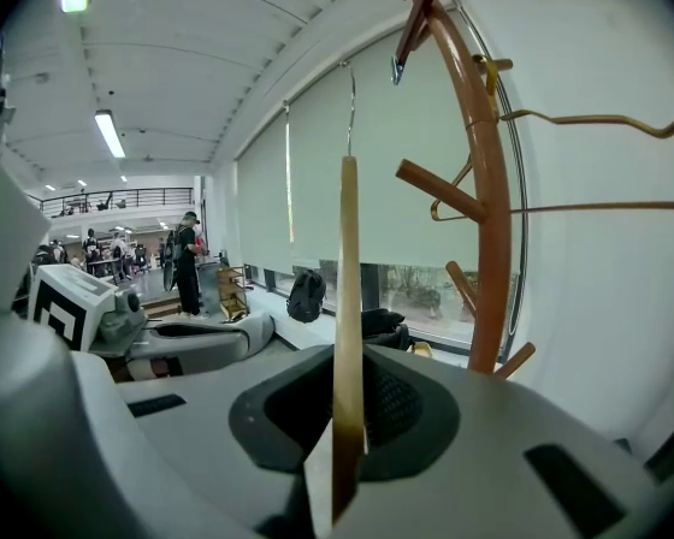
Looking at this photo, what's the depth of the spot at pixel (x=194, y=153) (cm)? 265.2 centimetres
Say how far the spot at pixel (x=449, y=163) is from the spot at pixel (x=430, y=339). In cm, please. 105.5 centimetres
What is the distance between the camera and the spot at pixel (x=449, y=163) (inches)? 27.5 inches
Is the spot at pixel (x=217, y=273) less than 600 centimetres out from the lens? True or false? True
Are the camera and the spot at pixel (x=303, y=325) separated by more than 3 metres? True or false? False
